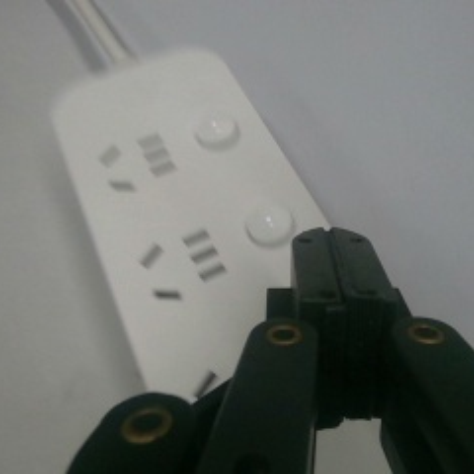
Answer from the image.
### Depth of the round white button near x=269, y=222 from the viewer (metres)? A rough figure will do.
approximately 0.13m

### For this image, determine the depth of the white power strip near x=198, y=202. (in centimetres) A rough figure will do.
approximately 14cm

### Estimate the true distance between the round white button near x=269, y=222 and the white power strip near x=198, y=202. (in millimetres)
approximately 24mm

